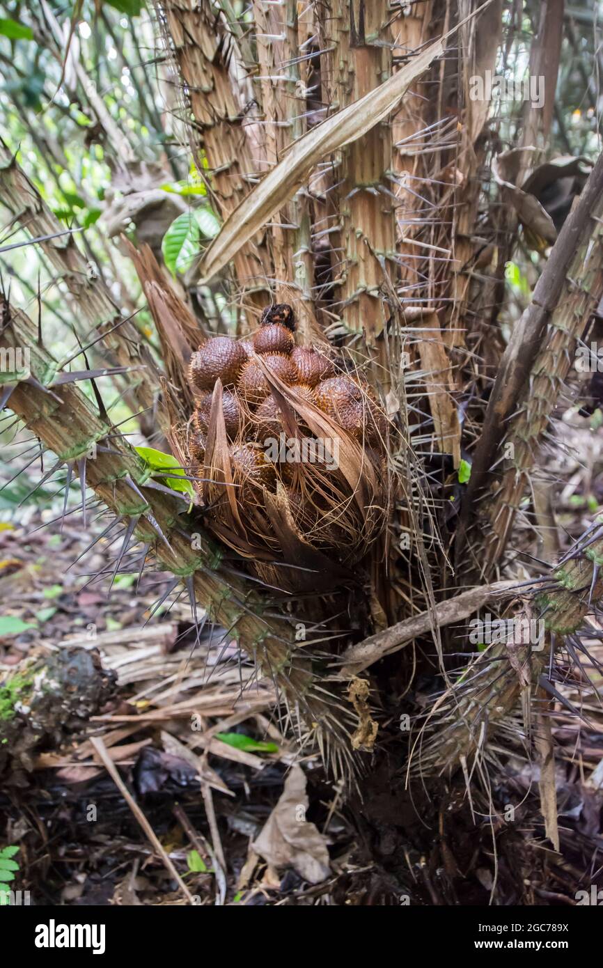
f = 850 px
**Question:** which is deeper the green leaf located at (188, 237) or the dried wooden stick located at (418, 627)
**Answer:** Of the green leaf located at (188, 237) and the dried wooden stick located at (418, 627), the one sitting further away is the green leaf.

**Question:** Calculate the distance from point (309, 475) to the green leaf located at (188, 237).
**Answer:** The vector from point (309, 475) to the green leaf located at (188, 237) has a length of 0.439 metres.

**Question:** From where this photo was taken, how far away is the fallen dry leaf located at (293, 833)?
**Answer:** The distance from the camera to the fallen dry leaf located at (293, 833) is 1.033 metres.

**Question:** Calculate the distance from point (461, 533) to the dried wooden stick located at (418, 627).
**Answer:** As the crow flies, point (461, 533) to the dried wooden stick located at (418, 627) is 0.126 metres.

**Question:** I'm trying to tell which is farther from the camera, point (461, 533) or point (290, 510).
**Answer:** Of point (461, 533) and point (290, 510), the one farther from the camera is point (461, 533).

